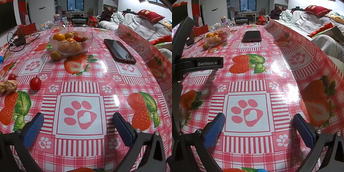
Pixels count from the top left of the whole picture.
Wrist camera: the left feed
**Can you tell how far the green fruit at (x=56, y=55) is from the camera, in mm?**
approx. 177 mm

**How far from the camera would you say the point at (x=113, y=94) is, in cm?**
approx. 14.0 cm

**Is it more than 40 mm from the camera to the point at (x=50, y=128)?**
yes

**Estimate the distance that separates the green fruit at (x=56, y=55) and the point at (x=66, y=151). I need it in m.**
approx. 0.193 m

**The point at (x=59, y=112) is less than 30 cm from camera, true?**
yes

